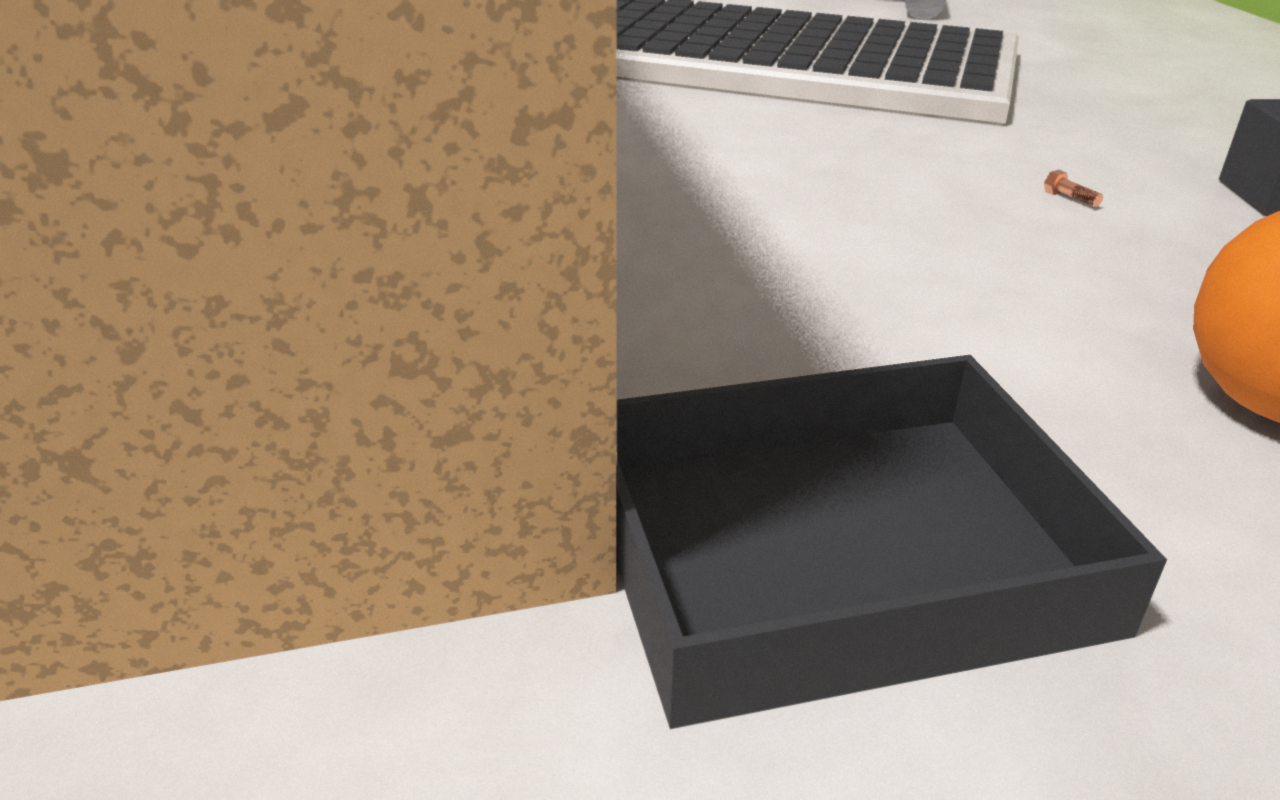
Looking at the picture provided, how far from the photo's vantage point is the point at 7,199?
0.16 m

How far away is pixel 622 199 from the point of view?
43.6 centimetres

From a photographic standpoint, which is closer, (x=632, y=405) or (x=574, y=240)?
(x=574, y=240)

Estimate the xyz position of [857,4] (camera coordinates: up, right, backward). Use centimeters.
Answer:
(27.8, 15.3, -71.9)

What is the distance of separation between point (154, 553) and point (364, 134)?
3.84 inches

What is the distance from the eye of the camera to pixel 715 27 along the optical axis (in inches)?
23.63

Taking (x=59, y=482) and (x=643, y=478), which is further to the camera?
(x=643, y=478)

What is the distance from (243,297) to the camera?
0.591 feet

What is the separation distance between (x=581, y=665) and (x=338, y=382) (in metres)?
0.08

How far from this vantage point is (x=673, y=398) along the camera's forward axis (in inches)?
10.62

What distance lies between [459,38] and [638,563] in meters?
0.11

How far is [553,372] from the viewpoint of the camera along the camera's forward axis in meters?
0.20

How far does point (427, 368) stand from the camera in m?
0.20

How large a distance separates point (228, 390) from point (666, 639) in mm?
96

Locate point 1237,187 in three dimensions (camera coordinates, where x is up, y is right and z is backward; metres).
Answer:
(0.093, 0.261, -0.447)

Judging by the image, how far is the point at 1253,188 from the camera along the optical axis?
43.6 cm

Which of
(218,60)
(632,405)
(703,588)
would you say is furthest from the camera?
(632,405)
